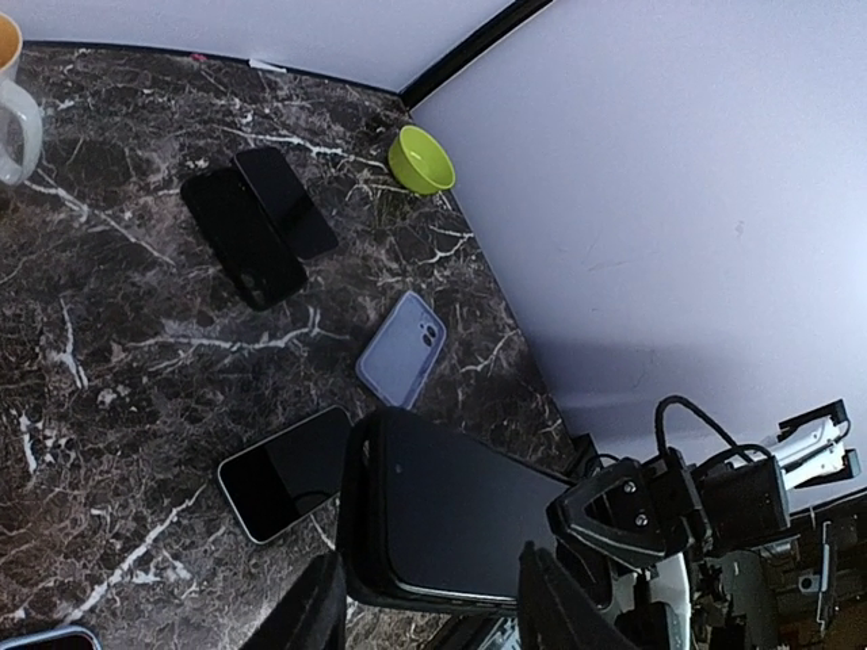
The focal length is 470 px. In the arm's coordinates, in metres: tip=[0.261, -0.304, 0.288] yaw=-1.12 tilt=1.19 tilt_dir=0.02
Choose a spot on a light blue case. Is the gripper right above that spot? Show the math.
Light blue case: at (396, 364)
Spot straight below the gripper: (147, 563)
Gap right in the image: about 0.217 m
Gap up in the image: about 0.240 m
Image right, in the arm's axes = (cos(yaw), sin(yaw)) = (cos(-1.12), sin(-1.12)) = (0.436, -0.900)
Image up, in the arm's axes = (-sin(yaw), cos(yaw)) = (0.900, 0.436)
Move = gap right * image right + gap up * image up = 0.217 * (0.436, -0.900) + 0.240 * (0.900, 0.436) = (0.311, -0.091) m
Target = tip + move = (0.261, -0.304) + (0.311, -0.091) = (0.572, -0.395) m
Length of the move = sqrt(0.311^2 + (-0.091)^2) = 0.324 m
Lined up (within 0.02 m)? 0.324 >= 0.02, so no
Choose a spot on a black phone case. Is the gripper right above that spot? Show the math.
Black phone case: at (260, 264)
Spot straight below the gripper: (147, 563)
Gap right in the image: about 0.039 m
Gap up in the image: about 0.276 m
Image right, in the arm's axes = (cos(yaw), sin(yaw)) = (cos(-1.12), sin(-1.12)) = (0.436, -0.900)
Image up, in the arm's axes = (-sin(yaw), cos(yaw)) = (0.900, 0.436)
Move = gap right * image right + gap up * image up = 0.039 * (0.436, -0.900) + 0.276 * (0.900, 0.436) = (0.265, 0.085) m
Target = tip + move = (0.261, -0.304) + (0.265, 0.085) = (0.526, -0.219) m
Length of the move = sqrt(0.265^2 + 0.085^2) = 0.278 m
Lined up (within 0.02 m)? 0.278 >= 0.02, so no
